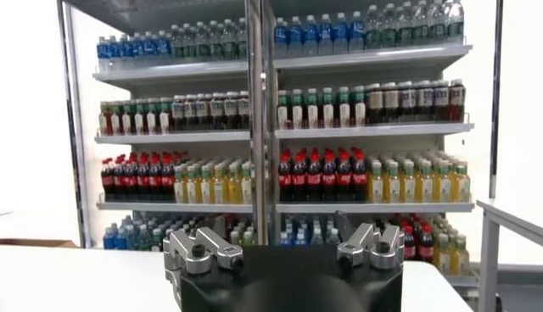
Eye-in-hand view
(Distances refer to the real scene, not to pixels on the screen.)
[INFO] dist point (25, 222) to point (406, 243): 290 cm
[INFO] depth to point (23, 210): 233 cm
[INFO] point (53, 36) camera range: 211 cm
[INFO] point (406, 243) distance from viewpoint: 128 cm
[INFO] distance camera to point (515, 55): 164 cm
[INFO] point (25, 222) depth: 234 cm
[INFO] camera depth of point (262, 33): 120 cm
